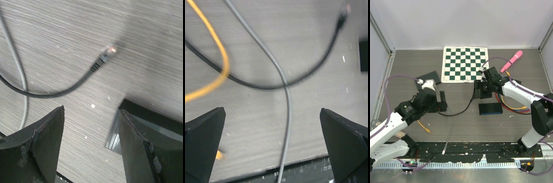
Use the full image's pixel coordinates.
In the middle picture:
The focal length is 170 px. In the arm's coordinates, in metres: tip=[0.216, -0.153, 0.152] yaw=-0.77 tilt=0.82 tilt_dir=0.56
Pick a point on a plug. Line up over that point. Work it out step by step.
Plug: pixel (342, 17)
Where the gripper would land: (252, 95)
Error right in the picture ≈ 0.172 m
Error up in the picture ≈ 0.146 m
Picture right, in the arm's axes = (cos(yaw), sin(yaw)) = (cos(-0.77), sin(-0.77)) = (0.718, -0.696)
Picture up, in the arm's axes = (-sin(yaw), cos(yaw)) = (0.696, 0.718)
Move = error right × picture right + error up × picture up = 0.172 × (0.718, -0.696) + 0.146 × (0.696, 0.718) = (0.225, -0.015) m
Goal = tip + move = (0.216, -0.153) + (0.225, -0.015) = (0.441, -0.168) m
Distance to move = √(0.225² + (-0.015)²) = 0.225 m
Lined up already (within 0.02 m)? 0.225 ≥ 0.02, so no
